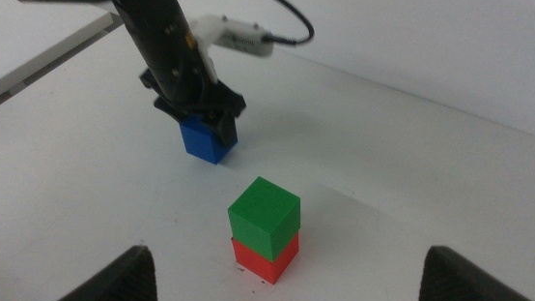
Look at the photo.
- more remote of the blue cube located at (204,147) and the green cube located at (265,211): blue cube
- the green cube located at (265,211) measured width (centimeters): 6.7
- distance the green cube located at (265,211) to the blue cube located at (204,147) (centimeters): 18.6
